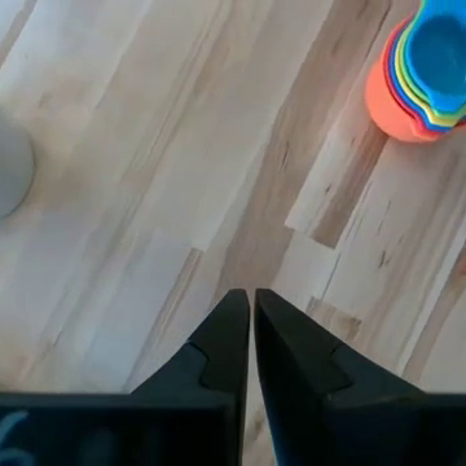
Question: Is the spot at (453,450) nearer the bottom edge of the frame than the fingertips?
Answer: yes

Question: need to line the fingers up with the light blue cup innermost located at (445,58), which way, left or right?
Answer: right

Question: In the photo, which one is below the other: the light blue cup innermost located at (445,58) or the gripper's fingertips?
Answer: the gripper's fingertips

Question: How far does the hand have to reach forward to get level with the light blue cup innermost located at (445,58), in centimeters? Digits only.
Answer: 19.3

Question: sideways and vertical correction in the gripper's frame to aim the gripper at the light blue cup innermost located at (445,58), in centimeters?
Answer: right: 13.7 / up: 7.2

